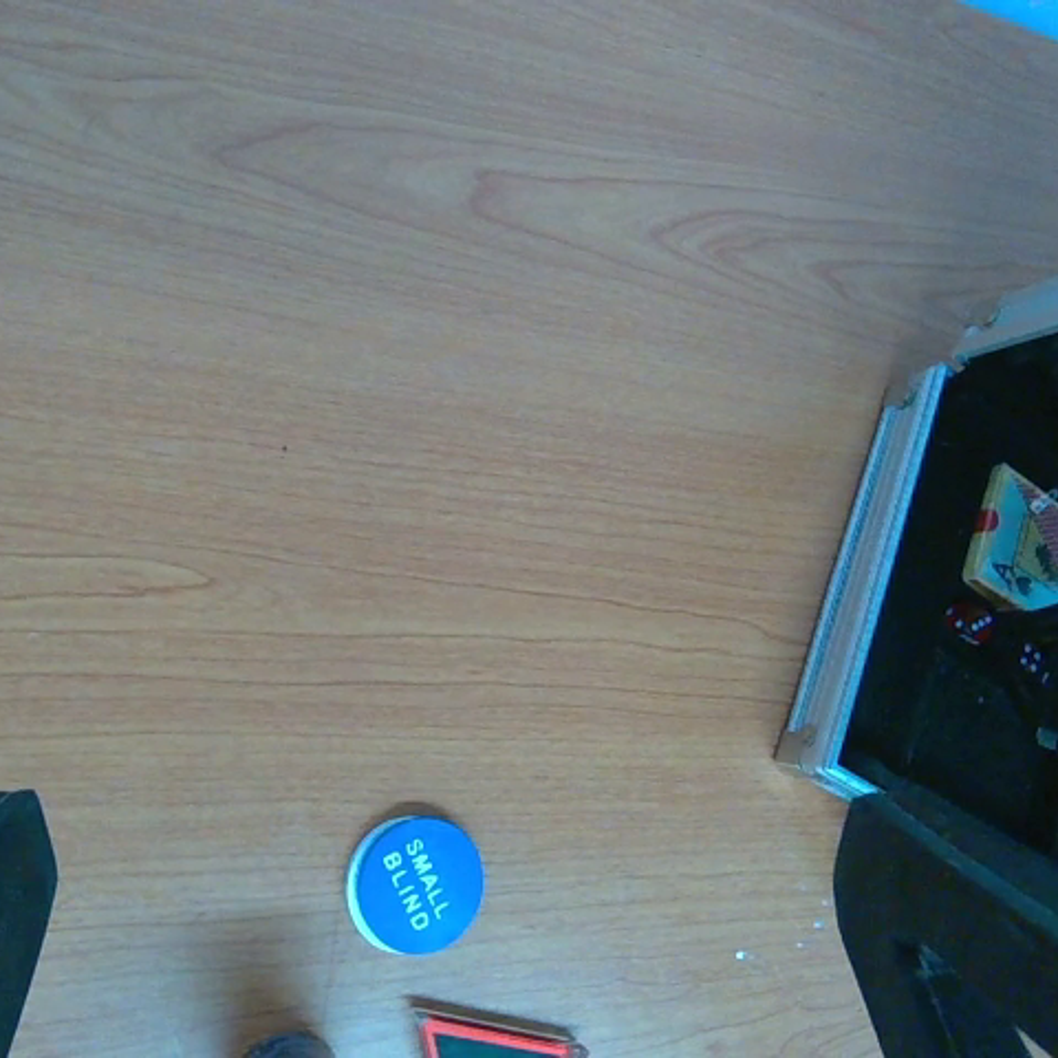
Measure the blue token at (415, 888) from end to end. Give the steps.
True size ≈ 4.7 cm
Endpoints: (415, 816), (415, 953)
Apparent size = 953 - 816 = 137 px
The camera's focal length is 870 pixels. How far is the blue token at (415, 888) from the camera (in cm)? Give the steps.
Depth = focal length × true size / apparent size = 870 × 4.7 / 137 = 29.8 cm
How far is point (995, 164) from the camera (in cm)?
49.3
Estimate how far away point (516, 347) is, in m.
0.36
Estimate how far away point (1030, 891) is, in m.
0.07
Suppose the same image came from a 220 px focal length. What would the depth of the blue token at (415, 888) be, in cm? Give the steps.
Depth = focal length × true size / apparent size = 220 × 4.7 / 137 = 7.5 cm
